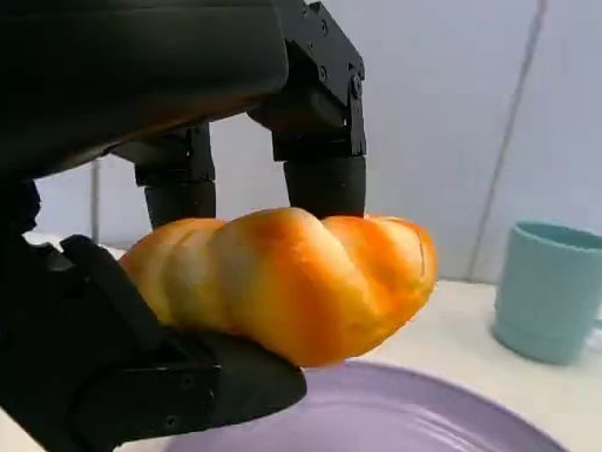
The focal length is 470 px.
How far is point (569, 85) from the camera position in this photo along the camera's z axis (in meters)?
0.422

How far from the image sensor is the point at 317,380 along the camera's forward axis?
0.267 meters

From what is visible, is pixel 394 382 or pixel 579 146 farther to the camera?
pixel 579 146

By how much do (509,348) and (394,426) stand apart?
0.477ft

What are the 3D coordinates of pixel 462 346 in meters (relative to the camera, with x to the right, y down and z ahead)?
(0.118, 0.088, 0.341)

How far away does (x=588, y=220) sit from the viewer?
0.466 metres

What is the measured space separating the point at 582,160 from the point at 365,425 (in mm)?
354

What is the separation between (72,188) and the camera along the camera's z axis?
462 mm

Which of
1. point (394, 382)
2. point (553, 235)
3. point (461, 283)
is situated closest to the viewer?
point (394, 382)

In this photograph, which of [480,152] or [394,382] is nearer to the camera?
[394,382]

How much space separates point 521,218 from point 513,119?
0.333 ft

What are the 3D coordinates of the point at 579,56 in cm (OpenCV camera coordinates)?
(25.3, -15.5, 41.4)

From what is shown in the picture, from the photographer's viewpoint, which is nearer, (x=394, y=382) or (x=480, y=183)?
(x=394, y=382)

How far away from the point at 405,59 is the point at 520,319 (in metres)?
0.240

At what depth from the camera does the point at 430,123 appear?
0.432 metres

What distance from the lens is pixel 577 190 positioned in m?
0.456

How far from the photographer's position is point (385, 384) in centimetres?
26.9

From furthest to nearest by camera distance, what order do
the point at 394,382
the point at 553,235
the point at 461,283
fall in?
1. the point at 461,283
2. the point at 553,235
3. the point at 394,382

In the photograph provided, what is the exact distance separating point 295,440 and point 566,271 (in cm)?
21.5

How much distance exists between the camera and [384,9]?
398 millimetres

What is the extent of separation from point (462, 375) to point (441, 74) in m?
0.262

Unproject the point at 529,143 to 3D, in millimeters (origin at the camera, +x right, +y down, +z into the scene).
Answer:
(218, -79, 440)

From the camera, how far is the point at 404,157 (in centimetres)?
44.2
